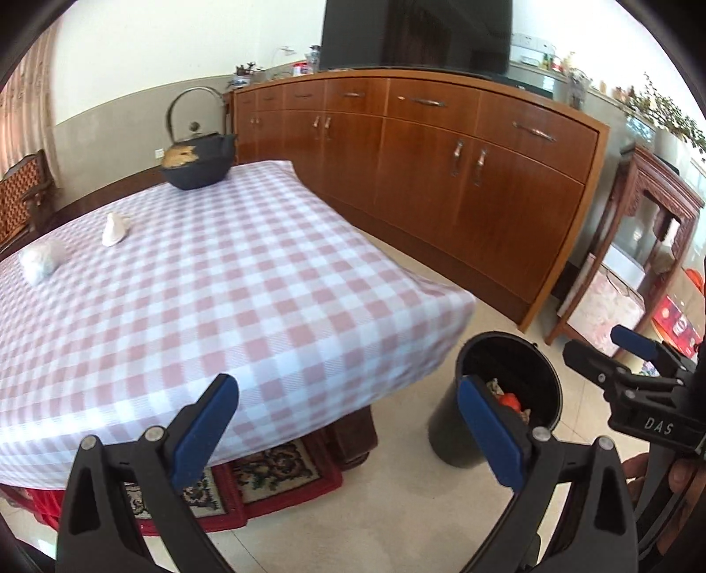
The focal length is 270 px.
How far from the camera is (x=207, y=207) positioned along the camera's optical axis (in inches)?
12.77

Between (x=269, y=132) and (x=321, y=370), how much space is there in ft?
5.814

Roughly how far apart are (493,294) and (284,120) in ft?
4.641

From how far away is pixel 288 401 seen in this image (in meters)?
0.168

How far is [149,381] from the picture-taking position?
0.130 m

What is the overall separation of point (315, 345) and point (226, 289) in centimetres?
8.9

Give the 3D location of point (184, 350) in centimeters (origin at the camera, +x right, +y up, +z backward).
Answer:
(-10.4, -3.2, -15.0)

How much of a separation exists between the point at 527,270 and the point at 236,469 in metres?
0.945

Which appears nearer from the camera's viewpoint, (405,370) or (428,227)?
(405,370)

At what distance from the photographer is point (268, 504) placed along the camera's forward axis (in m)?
0.341

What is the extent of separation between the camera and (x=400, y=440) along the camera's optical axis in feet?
1.760

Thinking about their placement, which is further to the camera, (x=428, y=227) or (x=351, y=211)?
(x=351, y=211)

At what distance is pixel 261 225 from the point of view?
28.2cm

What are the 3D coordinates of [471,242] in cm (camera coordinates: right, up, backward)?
(44.2, 20.4, -85.4)

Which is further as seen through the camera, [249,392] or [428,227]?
[428,227]

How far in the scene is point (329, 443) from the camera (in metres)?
0.409

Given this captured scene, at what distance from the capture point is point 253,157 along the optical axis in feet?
5.681

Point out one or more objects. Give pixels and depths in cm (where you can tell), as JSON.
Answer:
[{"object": "desk", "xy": [247, 282], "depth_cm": 20.6}, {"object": "long wooden sideboard", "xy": [441, 168], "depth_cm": 80.9}, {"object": "smaller white scrap", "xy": [114, 229]}, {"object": "white crumpled wad", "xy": [41, 261]}, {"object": "dark kettle", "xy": [199, 154], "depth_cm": 34.3}]
